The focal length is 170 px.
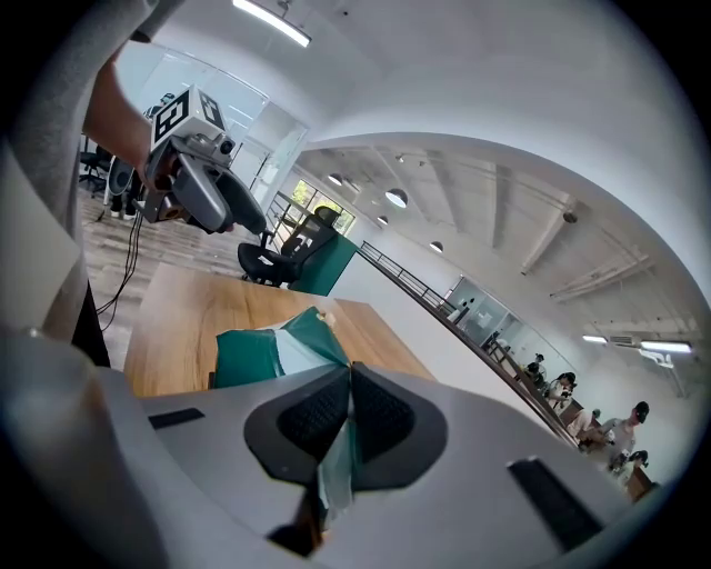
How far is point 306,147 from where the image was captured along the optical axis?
3052mm

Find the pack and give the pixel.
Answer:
(271,351)

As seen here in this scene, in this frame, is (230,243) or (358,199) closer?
(230,243)

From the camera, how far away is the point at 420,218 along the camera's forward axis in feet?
20.835

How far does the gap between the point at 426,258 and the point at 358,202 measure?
329.4 cm

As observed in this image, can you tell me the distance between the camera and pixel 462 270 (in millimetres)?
5477

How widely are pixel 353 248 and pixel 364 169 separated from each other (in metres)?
5.552

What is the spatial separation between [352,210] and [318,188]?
149.1 centimetres

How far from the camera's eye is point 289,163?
279.4 centimetres

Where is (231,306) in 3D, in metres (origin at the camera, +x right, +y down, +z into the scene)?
(-0.339, 0.070, 0.394)

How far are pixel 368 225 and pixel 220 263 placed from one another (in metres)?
6.090

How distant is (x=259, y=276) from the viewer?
49.81 inches

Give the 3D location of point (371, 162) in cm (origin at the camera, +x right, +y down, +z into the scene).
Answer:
(52.5, -387.0, 481.1)

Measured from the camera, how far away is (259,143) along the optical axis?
3417mm

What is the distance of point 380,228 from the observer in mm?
6889

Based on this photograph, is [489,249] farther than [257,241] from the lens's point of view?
Yes

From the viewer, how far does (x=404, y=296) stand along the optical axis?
0.947 m

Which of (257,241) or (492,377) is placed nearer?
(492,377)
